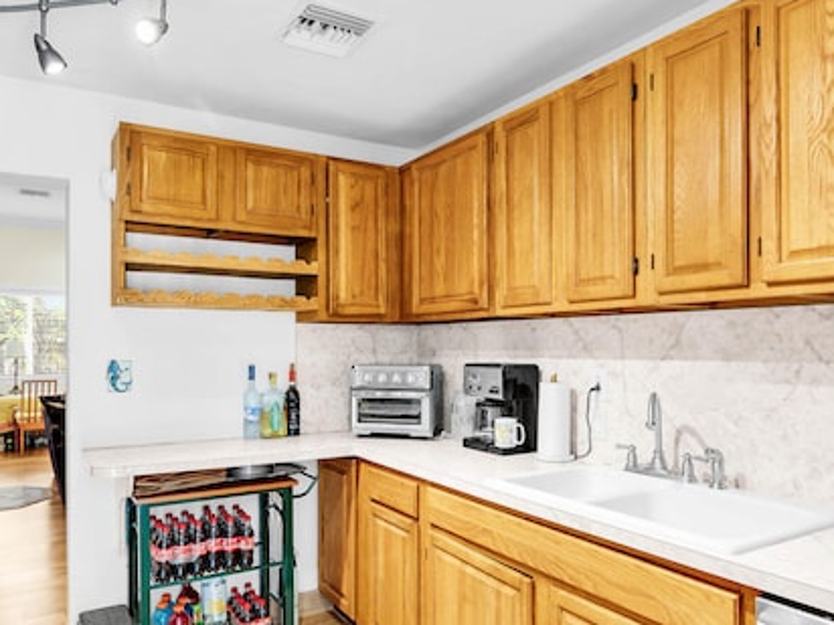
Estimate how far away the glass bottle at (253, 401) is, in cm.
318.2
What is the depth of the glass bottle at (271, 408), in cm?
322.5
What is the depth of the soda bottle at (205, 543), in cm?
284.8
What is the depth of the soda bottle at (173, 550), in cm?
277.3
